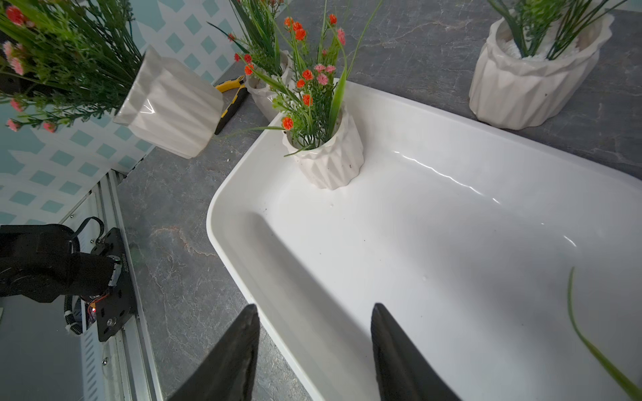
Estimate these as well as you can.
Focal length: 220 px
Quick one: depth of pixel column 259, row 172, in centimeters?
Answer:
~32.1 cm.
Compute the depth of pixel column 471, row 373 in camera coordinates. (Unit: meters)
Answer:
~0.189 m.
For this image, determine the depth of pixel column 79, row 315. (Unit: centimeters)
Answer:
~40.5 cm.
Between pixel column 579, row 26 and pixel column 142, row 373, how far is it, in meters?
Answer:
~0.602 m.
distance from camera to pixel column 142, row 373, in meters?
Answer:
~0.312 m.
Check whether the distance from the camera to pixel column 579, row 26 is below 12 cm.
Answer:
No.
